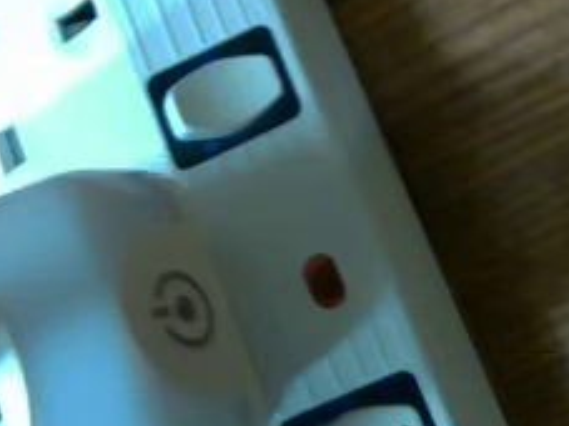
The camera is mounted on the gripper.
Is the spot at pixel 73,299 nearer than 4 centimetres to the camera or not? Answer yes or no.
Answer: No.
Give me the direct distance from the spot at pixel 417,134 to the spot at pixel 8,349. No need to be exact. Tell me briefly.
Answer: About 7 centimetres.
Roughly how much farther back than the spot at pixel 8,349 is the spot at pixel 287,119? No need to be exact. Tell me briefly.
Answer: Close to 3 centimetres.
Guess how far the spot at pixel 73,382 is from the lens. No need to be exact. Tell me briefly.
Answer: 9 centimetres from the camera.
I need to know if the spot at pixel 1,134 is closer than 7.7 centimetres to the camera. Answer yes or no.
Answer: No.
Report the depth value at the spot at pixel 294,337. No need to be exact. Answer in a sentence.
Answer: I'd estimate 11 centimetres.
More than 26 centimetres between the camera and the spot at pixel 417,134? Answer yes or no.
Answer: No.
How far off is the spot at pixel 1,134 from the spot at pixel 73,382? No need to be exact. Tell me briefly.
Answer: Estimated: 7 centimetres.
